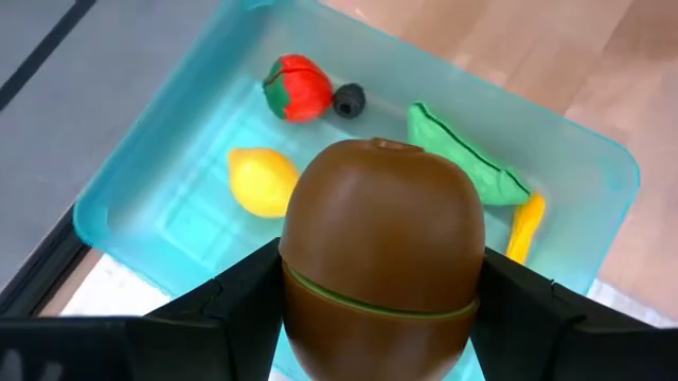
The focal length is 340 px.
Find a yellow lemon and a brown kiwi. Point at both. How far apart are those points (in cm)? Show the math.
Yellow lemon: at (260, 180), depth ~ 20.9 cm
Brown kiwi: at (380, 254), depth ~ 6.6 cm
Offset across the image ~ 6.1 cm
Depth offset = 20.9 - 6.6 = 14.3 cm
Total distance = sqrt(offset across the image**2 + depth offset**2) = sqrt(6.1**2 + 14.3**2) = 15.5 cm
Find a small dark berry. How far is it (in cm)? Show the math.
Position in the image: (349, 101)
Edge pixels: (349, 84), (349, 119)
Span in pixels = 119 - 84 = 35 px
Real span ~ 2.4 cm
Depth = focal length * real span / span in pixels = 340 * 2.4 / 35 = 23.3 cm
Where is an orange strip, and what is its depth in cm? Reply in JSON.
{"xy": [524, 224], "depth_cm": 22.6}
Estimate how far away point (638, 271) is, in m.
0.229
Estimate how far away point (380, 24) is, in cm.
27.8
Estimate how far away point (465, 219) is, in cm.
6.9
